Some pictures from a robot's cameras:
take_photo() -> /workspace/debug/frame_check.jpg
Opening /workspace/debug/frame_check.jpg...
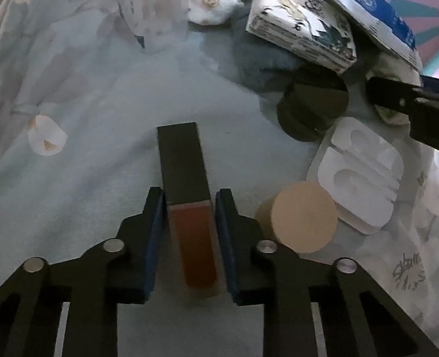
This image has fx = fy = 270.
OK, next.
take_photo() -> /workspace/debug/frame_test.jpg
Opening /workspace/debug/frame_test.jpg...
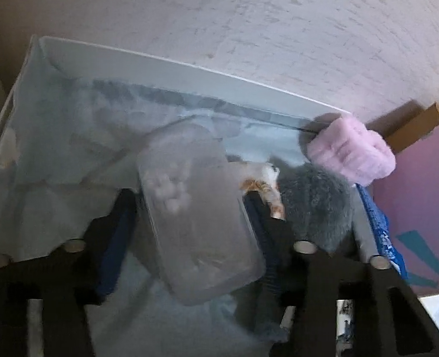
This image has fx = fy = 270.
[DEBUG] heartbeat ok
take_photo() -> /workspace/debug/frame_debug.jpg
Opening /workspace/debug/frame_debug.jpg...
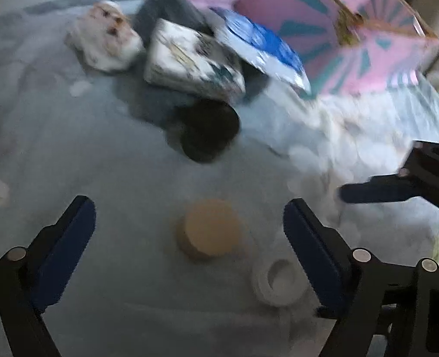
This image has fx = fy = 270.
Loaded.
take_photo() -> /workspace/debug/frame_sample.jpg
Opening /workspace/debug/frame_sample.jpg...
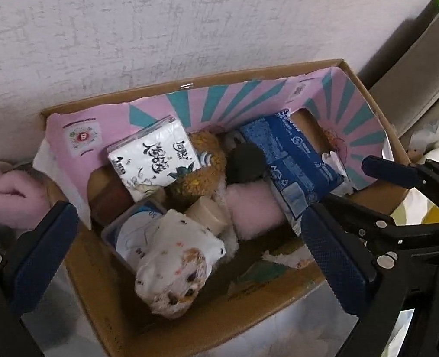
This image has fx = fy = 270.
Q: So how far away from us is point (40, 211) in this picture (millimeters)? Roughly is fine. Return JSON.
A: {"estimate_mm": 187}
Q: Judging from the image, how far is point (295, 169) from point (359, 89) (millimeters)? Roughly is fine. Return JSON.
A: {"estimate_mm": 124}
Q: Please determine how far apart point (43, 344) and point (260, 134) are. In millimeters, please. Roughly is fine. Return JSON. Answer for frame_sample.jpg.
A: {"estimate_mm": 291}
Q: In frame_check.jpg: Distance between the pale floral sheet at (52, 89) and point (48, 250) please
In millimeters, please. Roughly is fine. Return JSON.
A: {"estimate_mm": 106}
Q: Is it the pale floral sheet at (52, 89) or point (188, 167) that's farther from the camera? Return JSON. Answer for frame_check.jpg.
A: {"estimate": "pale floral sheet at (52, 89)"}
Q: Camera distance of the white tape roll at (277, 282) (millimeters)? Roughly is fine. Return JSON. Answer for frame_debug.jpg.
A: {"estimate_mm": 173}
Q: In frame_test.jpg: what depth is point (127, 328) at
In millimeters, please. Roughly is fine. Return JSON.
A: {"estimate_mm": 135}
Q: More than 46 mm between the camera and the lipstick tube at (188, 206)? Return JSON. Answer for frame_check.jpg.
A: {"estimate": true}
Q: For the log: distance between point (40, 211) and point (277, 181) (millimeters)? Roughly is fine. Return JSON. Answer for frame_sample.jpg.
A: {"estimate_mm": 210}
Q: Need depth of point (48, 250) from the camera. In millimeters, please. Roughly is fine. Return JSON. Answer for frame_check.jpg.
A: {"estimate_mm": 113}
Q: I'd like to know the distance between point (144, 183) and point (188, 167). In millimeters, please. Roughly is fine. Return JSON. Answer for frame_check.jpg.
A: {"estimate_mm": 32}
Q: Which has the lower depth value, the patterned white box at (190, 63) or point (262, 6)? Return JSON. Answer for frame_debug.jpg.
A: {"estimate": "patterned white box at (190, 63)"}
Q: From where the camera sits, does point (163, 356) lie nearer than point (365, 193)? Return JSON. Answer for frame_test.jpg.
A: {"estimate": true}
